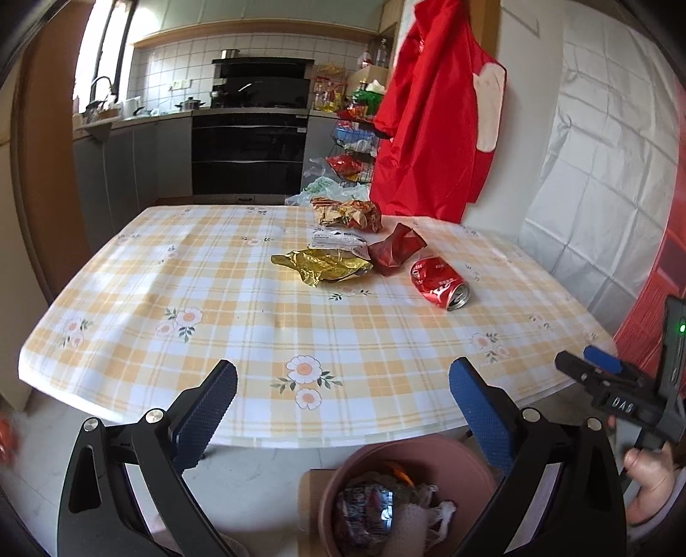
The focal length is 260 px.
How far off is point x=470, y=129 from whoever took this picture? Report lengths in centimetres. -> ~57.5 centimetres
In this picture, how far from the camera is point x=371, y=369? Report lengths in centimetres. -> ~29.6 centimetres
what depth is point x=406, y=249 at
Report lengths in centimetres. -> ~49.7 centimetres
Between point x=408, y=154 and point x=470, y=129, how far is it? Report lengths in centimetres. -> ~20.3 centimetres
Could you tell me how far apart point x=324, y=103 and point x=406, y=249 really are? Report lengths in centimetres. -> ~182.6 centimetres
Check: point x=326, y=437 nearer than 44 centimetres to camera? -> yes
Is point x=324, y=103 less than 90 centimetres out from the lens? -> no
